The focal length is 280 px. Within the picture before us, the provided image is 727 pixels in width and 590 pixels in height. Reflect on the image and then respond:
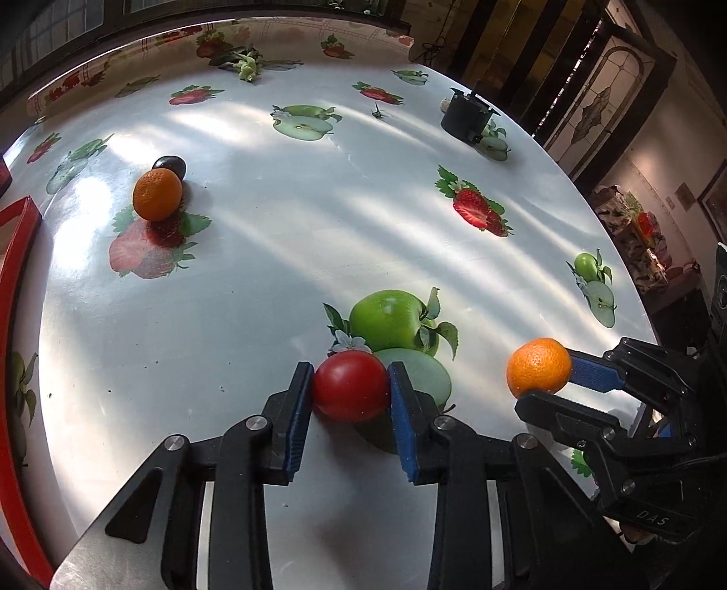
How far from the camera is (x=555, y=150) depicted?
5.067ft

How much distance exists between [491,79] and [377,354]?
1451 millimetres

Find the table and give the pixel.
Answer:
(273, 254)

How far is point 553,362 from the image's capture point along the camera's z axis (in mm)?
101

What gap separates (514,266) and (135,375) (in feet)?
0.896

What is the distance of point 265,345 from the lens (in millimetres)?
133

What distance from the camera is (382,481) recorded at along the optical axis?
0.366ft

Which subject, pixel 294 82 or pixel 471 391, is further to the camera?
pixel 294 82

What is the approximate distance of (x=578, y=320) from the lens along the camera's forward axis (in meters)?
0.197

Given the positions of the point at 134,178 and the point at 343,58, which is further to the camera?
the point at 343,58

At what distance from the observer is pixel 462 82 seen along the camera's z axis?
995mm

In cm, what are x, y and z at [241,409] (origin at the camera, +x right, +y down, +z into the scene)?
(-4.9, 5.1, 11.5)

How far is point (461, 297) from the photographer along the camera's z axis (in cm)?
17.5

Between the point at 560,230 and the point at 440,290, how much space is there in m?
0.227

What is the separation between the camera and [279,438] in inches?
2.92

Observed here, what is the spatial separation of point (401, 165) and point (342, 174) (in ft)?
0.215

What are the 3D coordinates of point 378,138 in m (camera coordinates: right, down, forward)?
(0.031, -0.167, 0.258)

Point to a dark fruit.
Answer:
[169,164]
